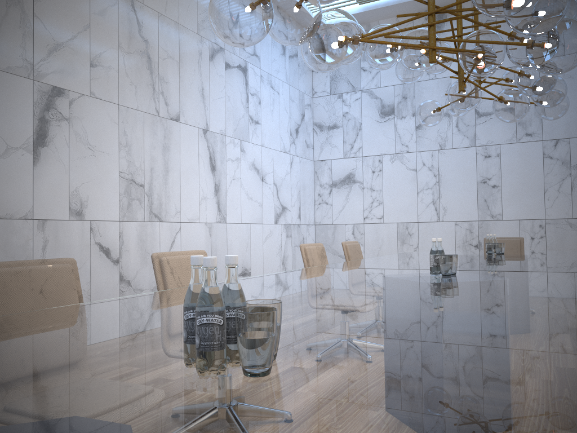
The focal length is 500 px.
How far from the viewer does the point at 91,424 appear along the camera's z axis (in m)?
0.68

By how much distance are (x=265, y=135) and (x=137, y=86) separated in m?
2.86

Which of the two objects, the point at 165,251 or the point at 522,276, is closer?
the point at 522,276

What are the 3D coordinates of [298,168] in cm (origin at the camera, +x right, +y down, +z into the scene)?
(18, -87, 918)

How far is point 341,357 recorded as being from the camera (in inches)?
40.0

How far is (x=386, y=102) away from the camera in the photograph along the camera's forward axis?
360 inches

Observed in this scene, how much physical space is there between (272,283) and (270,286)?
0.14 meters

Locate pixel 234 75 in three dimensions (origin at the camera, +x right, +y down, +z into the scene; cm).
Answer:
(-80, -208, 737)

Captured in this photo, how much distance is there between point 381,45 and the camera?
137 inches

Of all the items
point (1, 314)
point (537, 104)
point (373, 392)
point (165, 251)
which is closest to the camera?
point (373, 392)

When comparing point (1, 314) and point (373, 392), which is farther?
point (1, 314)

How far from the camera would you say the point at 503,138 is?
8.20m

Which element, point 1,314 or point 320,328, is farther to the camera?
point 1,314

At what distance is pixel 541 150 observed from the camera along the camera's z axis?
7946mm

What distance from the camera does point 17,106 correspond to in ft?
14.2

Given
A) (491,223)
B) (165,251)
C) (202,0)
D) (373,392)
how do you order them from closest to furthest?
1. (373,392)
2. (165,251)
3. (202,0)
4. (491,223)

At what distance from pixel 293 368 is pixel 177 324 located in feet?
1.92

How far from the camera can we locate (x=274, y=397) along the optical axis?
2.55ft

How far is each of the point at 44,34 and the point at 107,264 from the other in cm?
228

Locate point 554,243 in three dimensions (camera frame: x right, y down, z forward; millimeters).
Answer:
(4172, 428, 7831)

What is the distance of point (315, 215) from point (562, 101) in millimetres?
5719

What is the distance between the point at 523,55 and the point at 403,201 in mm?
6186

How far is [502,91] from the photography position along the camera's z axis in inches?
160
